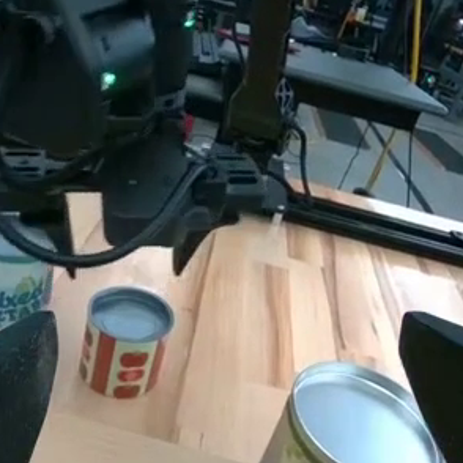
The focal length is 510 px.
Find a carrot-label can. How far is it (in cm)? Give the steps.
Location: (131, 317)
Edge pixels: (111, 396), (137, 289)
Span in pixels = sqrt((137 - 111)**2 + (396 - 289)**2) = 110 px
Real span ~ 8.3 cm
Depth = focal length * real span / span in pixels = 510 * 8.3 / 110 = 38.5 cm
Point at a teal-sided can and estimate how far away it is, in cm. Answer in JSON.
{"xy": [11, 277], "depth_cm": 37.9}
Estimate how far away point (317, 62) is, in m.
1.15
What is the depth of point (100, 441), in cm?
29.4
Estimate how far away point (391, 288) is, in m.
0.62
